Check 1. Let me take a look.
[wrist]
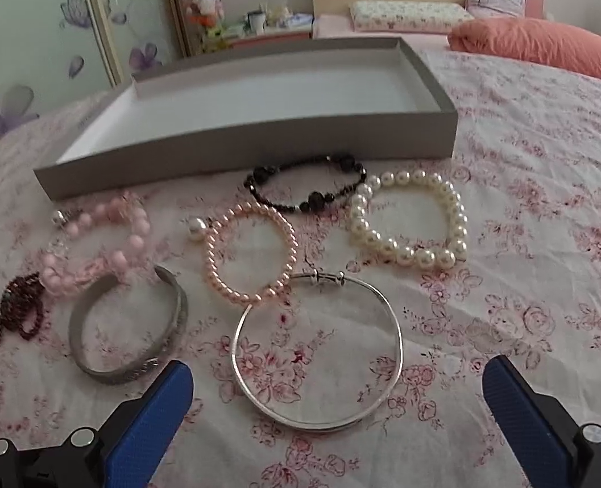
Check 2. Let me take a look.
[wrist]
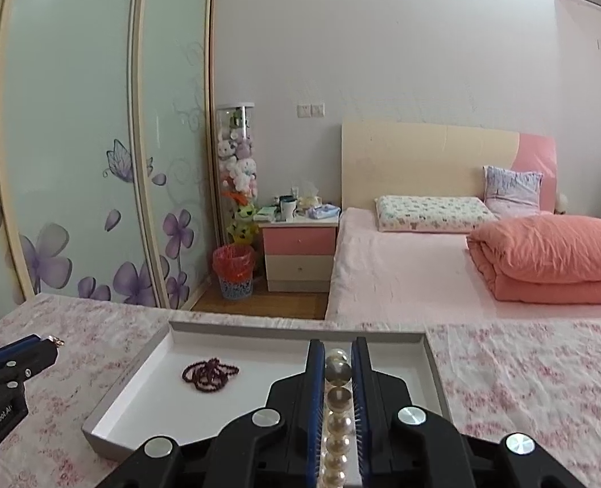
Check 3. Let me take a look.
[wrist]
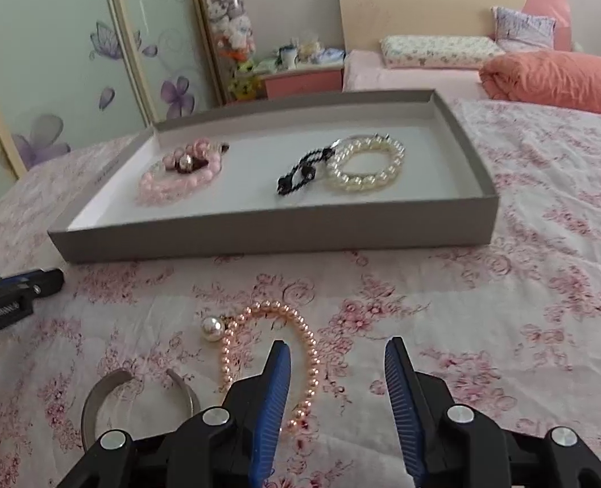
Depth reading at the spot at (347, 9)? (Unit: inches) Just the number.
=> 68.8
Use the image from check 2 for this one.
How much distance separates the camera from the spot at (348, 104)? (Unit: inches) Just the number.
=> 83.9
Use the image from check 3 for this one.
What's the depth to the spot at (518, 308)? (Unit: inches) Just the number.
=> 5.9
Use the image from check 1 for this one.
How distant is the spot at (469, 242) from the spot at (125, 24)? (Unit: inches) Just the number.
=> 75.7
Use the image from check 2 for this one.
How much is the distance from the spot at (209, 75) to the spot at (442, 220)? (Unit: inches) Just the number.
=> 69.9
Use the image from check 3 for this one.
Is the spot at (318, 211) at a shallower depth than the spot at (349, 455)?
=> No
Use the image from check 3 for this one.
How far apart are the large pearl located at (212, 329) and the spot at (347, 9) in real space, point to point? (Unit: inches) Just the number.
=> 85.2
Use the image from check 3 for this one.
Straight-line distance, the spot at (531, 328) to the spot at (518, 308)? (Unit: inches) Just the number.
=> 0.5
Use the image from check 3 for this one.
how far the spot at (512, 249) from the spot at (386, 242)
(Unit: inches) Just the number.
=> 3.1
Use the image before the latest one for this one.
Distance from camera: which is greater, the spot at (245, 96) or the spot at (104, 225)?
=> spot at (245, 96)
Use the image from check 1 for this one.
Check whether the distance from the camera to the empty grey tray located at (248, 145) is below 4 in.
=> No
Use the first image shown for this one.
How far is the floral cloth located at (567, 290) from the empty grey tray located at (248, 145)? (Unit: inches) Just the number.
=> 7.8
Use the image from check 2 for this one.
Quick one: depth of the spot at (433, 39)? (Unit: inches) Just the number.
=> 74.7
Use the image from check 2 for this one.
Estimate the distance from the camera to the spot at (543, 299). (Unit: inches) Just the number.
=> 39.3
